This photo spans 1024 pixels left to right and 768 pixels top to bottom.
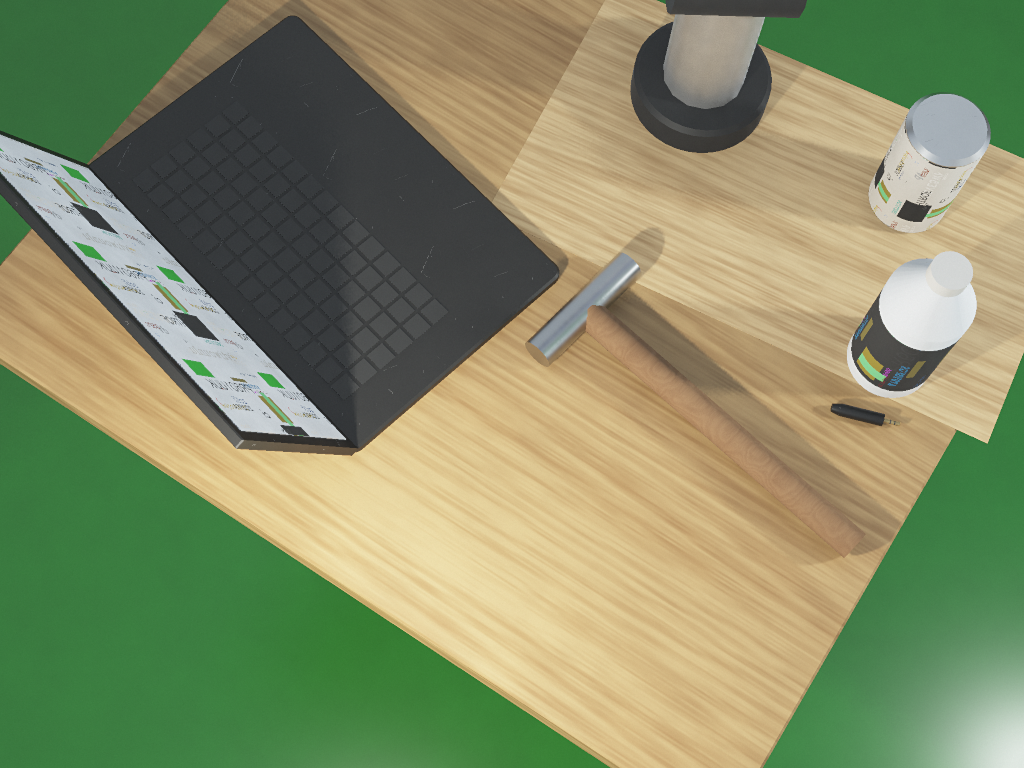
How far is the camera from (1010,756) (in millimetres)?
1987

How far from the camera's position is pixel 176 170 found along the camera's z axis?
1.261 meters

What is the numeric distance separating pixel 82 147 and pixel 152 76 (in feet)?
0.506

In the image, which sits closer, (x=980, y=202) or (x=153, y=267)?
(x=153, y=267)

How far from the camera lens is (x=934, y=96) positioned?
1184 mm

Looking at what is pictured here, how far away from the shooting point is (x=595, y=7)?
134.6cm

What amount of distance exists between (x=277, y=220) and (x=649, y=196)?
1.017 ft

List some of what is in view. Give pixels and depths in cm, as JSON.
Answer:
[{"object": "can", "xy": [929, 161], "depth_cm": 116.9}, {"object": "plug", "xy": [861, 414], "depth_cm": 120.9}]

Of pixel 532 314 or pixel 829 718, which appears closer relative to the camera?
pixel 532 314

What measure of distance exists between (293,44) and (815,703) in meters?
1.153

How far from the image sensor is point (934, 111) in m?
1.179

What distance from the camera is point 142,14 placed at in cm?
233.9

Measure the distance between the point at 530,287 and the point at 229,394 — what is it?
11.74 inches

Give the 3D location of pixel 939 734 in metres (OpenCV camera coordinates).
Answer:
(0.558, 0.458, 1.994)

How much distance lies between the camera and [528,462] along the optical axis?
47.06 inches

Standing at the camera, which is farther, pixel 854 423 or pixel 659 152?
pixel 659 152

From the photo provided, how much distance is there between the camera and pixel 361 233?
124.6cm

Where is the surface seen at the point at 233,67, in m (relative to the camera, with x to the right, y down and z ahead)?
(-0.237, -0.269, 1.298)
